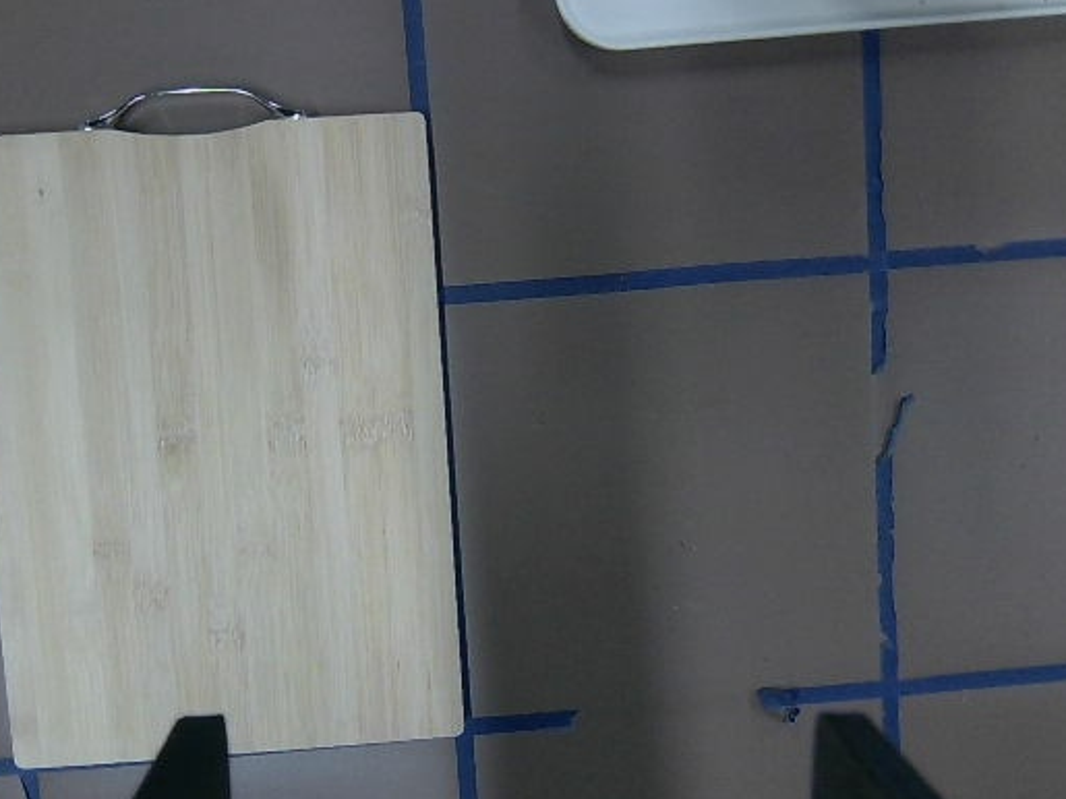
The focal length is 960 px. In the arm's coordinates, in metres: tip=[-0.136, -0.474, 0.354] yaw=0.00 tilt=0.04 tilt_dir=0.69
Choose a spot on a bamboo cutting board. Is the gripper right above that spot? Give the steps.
Bamboo cutting board: pixel (205, 309)
Spot straight below the gripper: (443, 448)
Error right in the image ≈ -0.124 m
Error up in the image ≈ 0.074 m
Image right, in the arm's axes = (cos(yaw), sin(yaw)) = (cos(0.00), sin(0.00)) = (1.000, 0.000)
Image up, in the arm's axes = (-sin(yaw), cos(yaw)) = (0.000, 1.000)
Move = error right × image right + error up × image up = -0.124 × (1.000, 0.000) + 0.074 × (0.000, 1.000) = (-0.124, 0.074) m
Target = tip + move = (-0.136, -0.474) + (-0.124, 0.074) = (-0.260, -0.400) m
Distance to move = √((-0.124)² + 0.074²) = 0.144 m
Lined up (within 0.02 m)? 0.144 ≥ 0.02, so no
